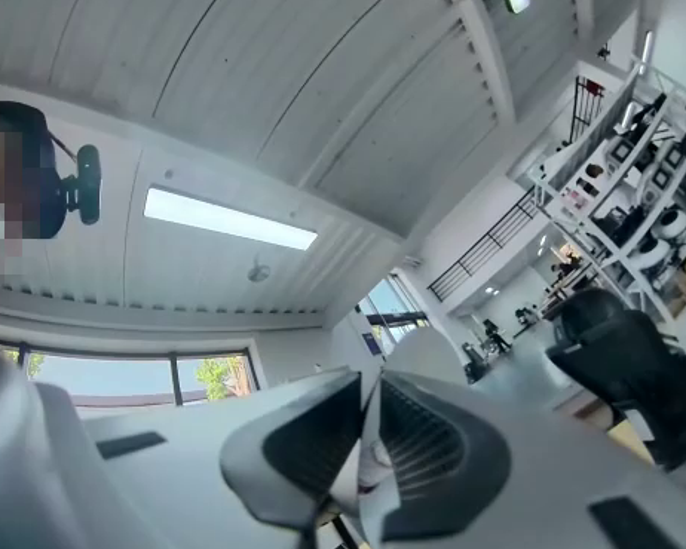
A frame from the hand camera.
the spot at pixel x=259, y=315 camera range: 275 cm
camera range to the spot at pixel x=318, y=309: 334 cm
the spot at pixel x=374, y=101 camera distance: 131 cm
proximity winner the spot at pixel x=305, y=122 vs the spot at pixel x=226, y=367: The spot at pixel x=305, y=122
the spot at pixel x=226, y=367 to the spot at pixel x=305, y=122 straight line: 260 cm
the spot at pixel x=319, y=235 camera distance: 216 cm
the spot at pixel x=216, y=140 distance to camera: 115 cm
